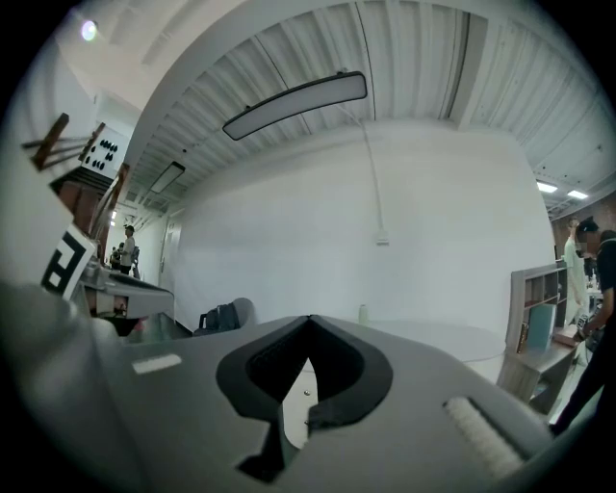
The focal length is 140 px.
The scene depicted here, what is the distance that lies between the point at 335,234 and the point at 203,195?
6.900 ft

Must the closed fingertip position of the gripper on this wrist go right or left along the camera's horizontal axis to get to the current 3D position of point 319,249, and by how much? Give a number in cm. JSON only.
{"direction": "right", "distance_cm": 6.8}

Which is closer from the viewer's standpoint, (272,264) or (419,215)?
(419,215)

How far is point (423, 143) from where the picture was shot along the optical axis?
2.973 ft

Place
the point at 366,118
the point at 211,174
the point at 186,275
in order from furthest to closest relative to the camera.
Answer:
the point at 211,174, the point at 186,275, the point at 366,118

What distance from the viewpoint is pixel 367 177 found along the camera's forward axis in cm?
104.3

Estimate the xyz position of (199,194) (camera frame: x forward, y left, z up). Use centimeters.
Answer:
(190.3, 177.9, 80.8)

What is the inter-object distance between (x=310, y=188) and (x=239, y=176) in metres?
1.043

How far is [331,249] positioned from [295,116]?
4.370 feet

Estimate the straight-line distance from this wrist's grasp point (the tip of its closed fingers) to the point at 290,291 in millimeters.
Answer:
1064

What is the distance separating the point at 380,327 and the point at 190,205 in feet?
9.886

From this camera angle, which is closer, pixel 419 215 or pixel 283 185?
pixel 419 215

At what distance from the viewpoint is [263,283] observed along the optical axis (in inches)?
47.58

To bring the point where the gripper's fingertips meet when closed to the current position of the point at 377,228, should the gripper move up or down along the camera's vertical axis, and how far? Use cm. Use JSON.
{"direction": "up", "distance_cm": 17.1}

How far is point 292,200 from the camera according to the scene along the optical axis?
1.245 meters

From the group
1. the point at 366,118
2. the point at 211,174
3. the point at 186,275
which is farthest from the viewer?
the point at 211,174

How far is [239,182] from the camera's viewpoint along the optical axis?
1.570 meters

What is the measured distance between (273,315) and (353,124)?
1952 millimetres

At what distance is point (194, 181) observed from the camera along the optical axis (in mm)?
2053

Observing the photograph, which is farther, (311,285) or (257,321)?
(257,321)

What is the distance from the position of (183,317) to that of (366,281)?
255.5 cm

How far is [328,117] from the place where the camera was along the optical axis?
1.137 metres

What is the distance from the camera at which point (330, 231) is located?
3.532ft

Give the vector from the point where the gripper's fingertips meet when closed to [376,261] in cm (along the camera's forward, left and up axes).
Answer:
(82.3, -45.5, -5.6)

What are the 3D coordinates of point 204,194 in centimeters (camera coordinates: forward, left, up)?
(184.9, 163.2, 78.9)

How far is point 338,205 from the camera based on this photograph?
109.0 centimetres

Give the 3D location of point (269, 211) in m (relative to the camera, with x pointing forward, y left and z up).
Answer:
(1.312, 0.387, 0.322)
